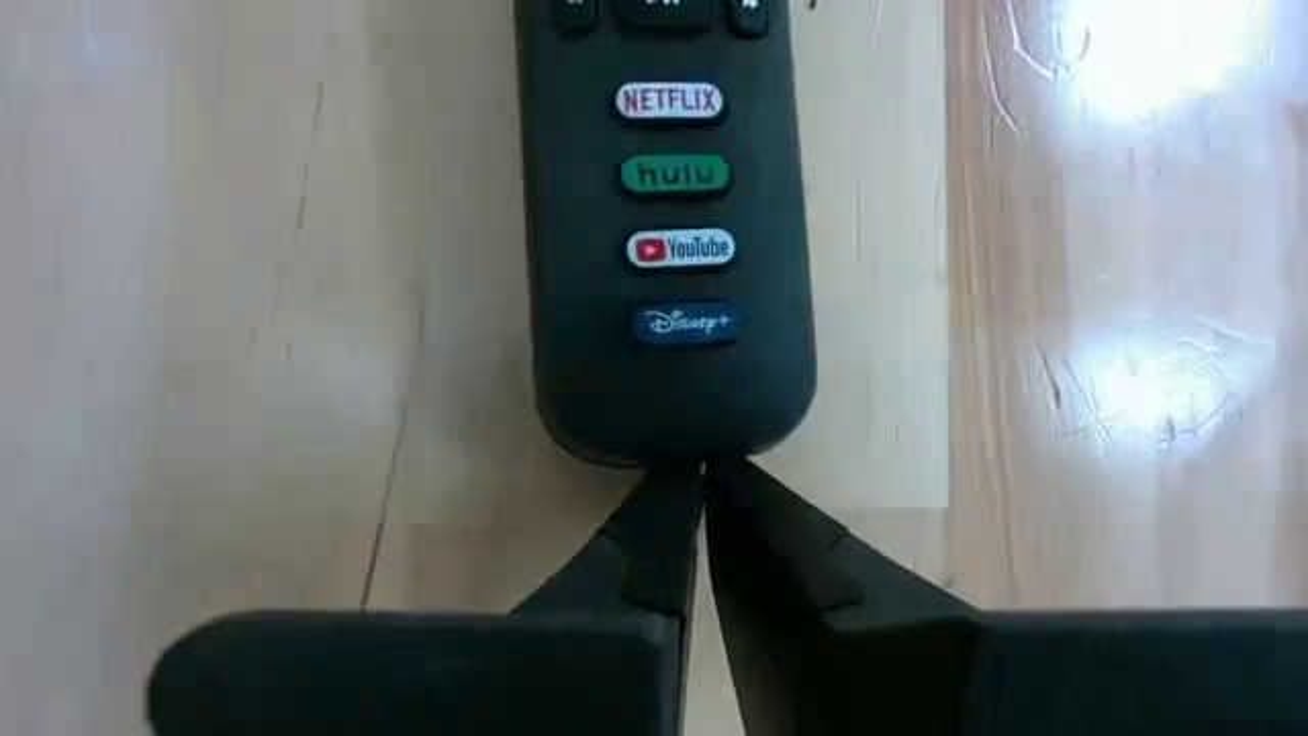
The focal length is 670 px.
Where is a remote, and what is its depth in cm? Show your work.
Location: (675, 356)
Endpoints: (528, 235), (804, 220)
Size in pixels = sqrt((804 - 528)**2 + (235 - 220)**2) = 276 px
True size ~ 4.2 cm
Depth = focal length * true size / size in pixels = 670 * 4.2 / 276 = 10.2 cm
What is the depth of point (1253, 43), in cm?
14.8
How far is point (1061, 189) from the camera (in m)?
0.136
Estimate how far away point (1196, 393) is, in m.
0.139
